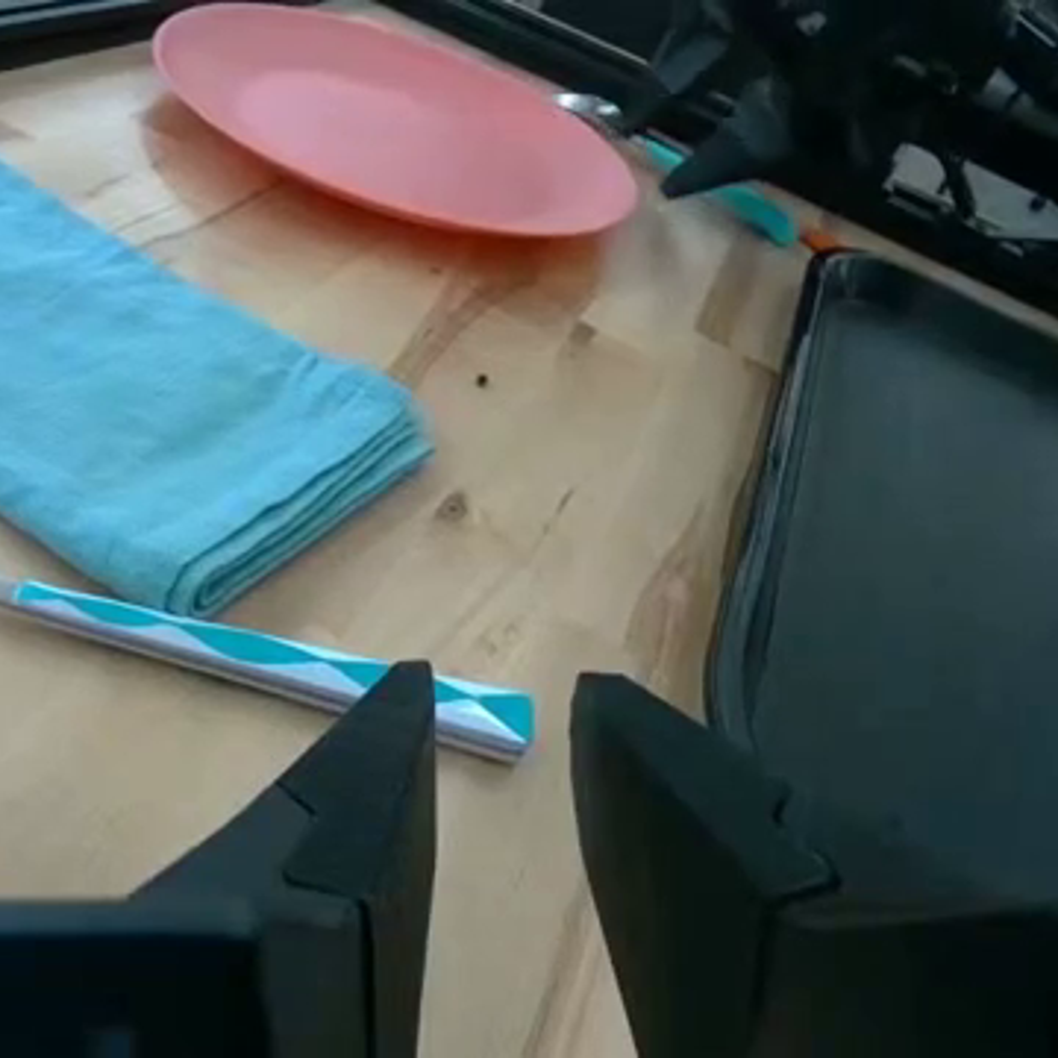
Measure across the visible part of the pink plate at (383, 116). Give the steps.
Real span: about 19.7 cm
Edge pixels: (154, 43), (633, 202)
Apparent span = sqrt((633 - 154)^2 + (202 - 43)^2) = 505 px
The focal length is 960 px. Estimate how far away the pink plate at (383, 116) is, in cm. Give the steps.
Distance = focal length * real span / apparent span = 960 * 19.7 / 505 = 37.4 cm
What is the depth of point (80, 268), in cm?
26.2
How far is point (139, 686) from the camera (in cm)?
18.3
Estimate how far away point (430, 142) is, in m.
0.381
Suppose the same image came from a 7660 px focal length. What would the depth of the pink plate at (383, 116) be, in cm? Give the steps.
Distance = focal length * real span / apparent span = 7660 * 19.7 / 505 = 298.8 cm
